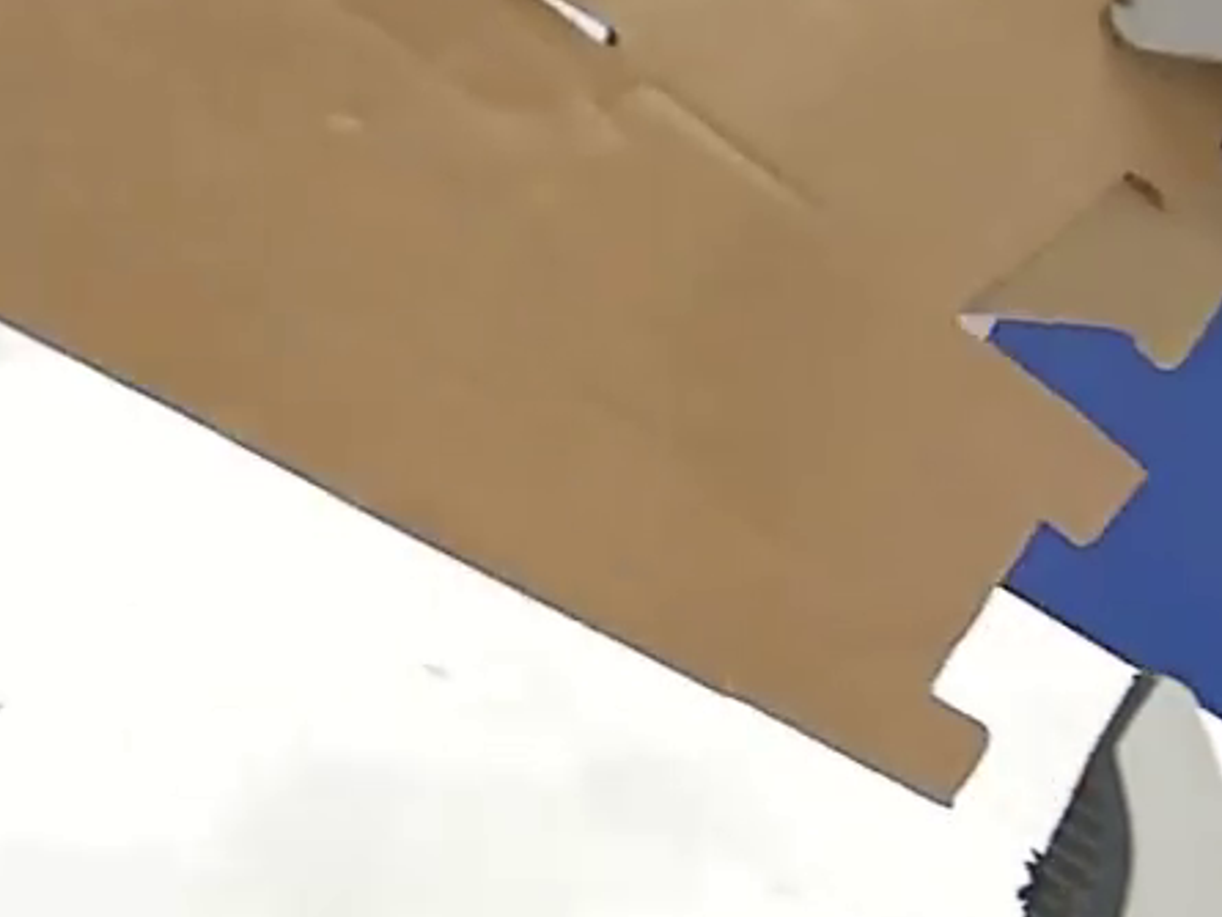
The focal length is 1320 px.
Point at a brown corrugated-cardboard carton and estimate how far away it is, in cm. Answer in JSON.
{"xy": [119, 50], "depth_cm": 17.2}
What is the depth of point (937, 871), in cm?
49.8
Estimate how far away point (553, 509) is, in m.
0.209
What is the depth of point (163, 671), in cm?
44.9
